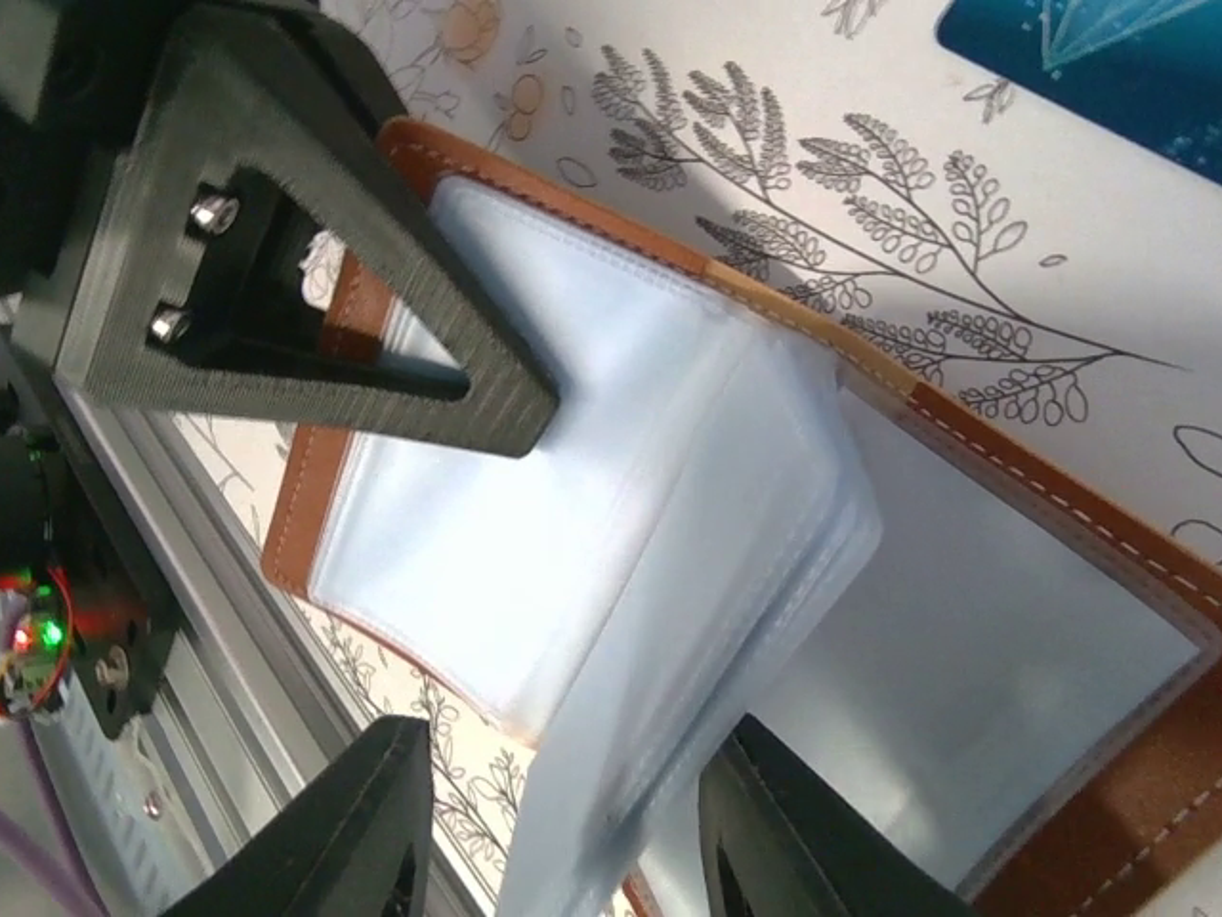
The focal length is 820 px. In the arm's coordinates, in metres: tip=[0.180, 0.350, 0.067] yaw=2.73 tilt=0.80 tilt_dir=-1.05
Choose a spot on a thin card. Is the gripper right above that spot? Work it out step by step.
Thin card: at (1221, 81)
Where the gripper would land: (659, 721)
Offset right in the picture ≈ 0.057 m
Offset up in the picture ≈ 0.080 m
Picture right, in the arm's axes = (cos(yaw), sin(yaw)) = (cos(2.73), sin(2.73)) = (-0.916, 0.400)
Picture up, in the arm's axes = (-sin(yaw), cos(yaw)) = (-0.400, -0.916)
Move = offset right × picture right + offset up × picture up = 0.057 × (-0.916, 0.400) + 0.080 × (-0.400, -0.916) = (-0.084, -0.050) m
Goal = tip + move = (0.180, 0.350) + (-0.084, -0.050) = (0.096, 0.300) m
Length of the move = √((-0.084)² + (-0.050)²) = 0.098 m
Lined up (within 0.02 m)? 0.098 ≥ 0.02, so no
